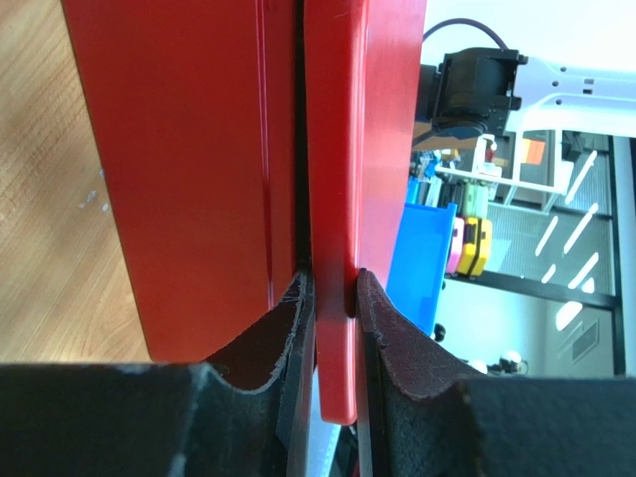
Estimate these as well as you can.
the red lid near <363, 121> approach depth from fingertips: 1.1 centimetres
